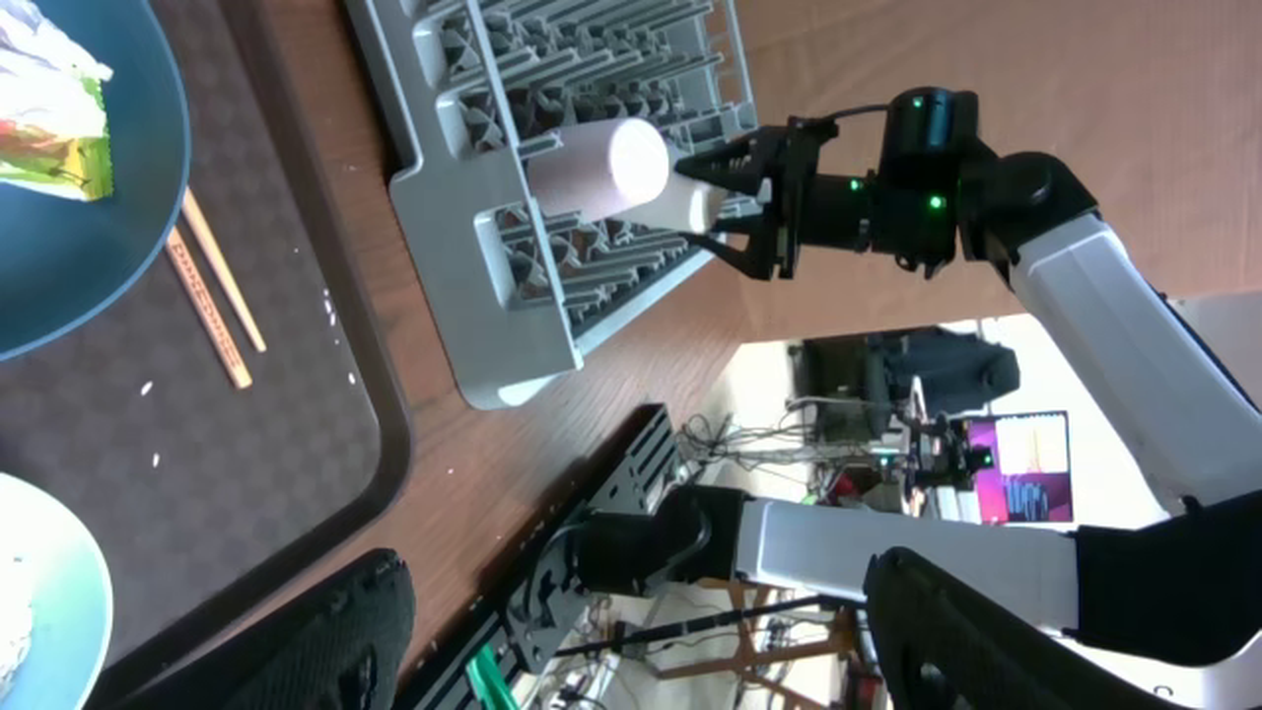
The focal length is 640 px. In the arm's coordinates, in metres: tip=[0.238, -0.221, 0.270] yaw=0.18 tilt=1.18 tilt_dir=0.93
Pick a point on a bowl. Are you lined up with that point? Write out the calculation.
Bowl: pixel (46, 535)
Spot straight below the gripper: left of the picture
Error right in the picture: about 0.015 m
Error up in the picture: about -0.002 m
Picture right, in the arm's axes = (cos(yaw), sin(yaw)) = (cos(0.18), sin(0.18)) = (0.984, 0.179)
Picture up, in the arm's axes = (-sin(yaw), cos(yaw)) = (-0.179, 0.984)
Move = error right * picture right + error up * picture up = 0.015 * (0.984, 0.179) + (-0.002) * (-0.179, 0.984) = (0.015, 0.001) m
New position = tip + move = (0.238, -0.221) + (0.015, 0.001) = (0.253, -0.220) m
Distance to move = sqrt(0.015^2 + 0.001^2) = 0.015 m
Lined up (within 0.02 m)? 0.015 < 0.02, so yes
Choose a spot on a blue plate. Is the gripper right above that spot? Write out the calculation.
Blue plate: pixel (81, 247)
Spot straight below the gripper: left of the picture
Error right in the picture: about 0.008 m
Error up in the picture: about 0.106 m
Picture right, in the arm's axes = (cos(yaw), sin(yaw)) = (cos(0.18), sin(0.18)) = (0.984, 0.179)
Picture up, in the arm's axes = (-sin(yaw), cos(yaw)) = (-0.179, 0.984)
Move = error right * picture right + error up * picture up = 0.008 * (0.984, 0.179) + 0.106 * (-0.179, 0.984) = (-0.011, 0.106) m
New position = tip + move = (0.238, -0.221) + (-0.011, 0.106) = (0.227, -0.115) m
Distance to move = sqrt((-0.011)^2 + 0.106^2) = 0.107 m
Lined up (within 0.02 m)? 0.107 >= 0.02, so no
